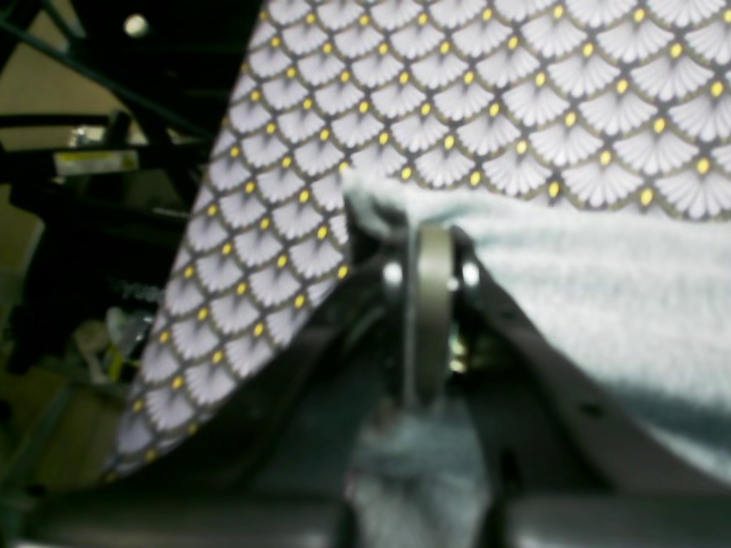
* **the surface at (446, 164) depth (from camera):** 21.8 cm
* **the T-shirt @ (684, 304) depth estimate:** 14.9 cm
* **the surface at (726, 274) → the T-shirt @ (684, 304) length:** 1.9 cm
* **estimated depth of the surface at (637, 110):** 18.3 cm
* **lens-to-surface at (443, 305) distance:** 9.6 cm
